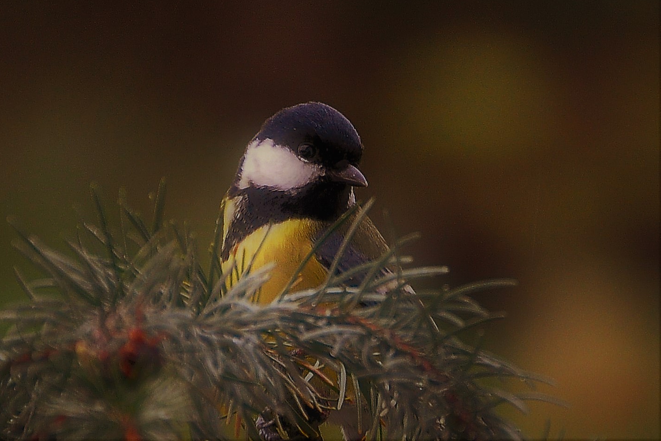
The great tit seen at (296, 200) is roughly 0.050 meters across.
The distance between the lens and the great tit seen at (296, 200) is 0.275 meters.
